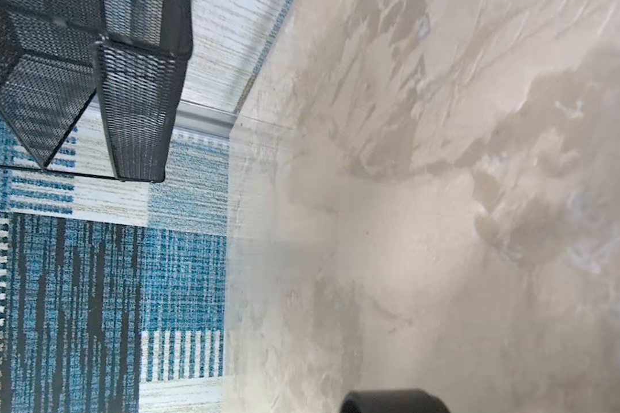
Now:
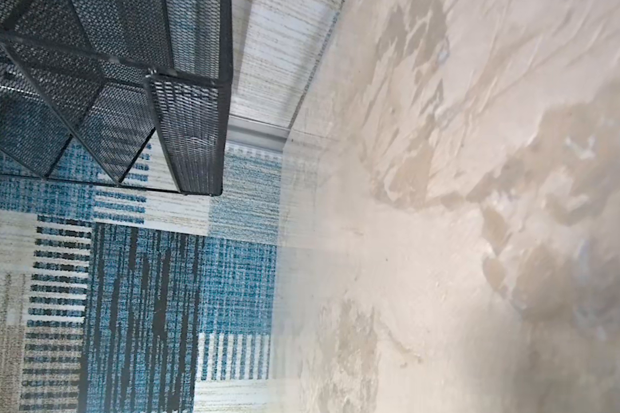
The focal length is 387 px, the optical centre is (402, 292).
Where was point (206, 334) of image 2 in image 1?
[150, 332]
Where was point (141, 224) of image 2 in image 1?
[69, 214]
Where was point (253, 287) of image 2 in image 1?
[201, 280]
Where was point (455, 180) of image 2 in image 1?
[442, 149]
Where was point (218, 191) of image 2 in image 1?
[161, 178]
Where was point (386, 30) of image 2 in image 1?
[356, 8]
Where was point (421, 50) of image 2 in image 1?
[397, 27]
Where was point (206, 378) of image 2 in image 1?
[152, 379]
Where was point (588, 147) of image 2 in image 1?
[577, 108]
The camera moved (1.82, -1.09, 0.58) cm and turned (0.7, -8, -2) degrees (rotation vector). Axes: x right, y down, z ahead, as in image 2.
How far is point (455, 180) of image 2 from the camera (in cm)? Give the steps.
Match in image 1: (442, 149)
Lens distortion: small, but non-square pixels can throw off triangulation
Estimated depth ≈ 13.8 cm
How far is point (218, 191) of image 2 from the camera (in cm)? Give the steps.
Match in image 1: (161, 178)
Lens distortion: small, but non-square pixels can throw off triangulation
Estimated depth ≈ 50.6 cm
